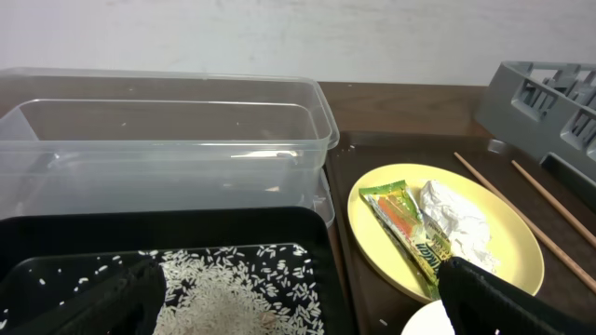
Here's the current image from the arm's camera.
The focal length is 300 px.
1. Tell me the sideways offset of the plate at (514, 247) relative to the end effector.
Right: 0.215 m
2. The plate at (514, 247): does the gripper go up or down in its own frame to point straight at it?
Down
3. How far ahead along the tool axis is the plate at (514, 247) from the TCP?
0.164 m
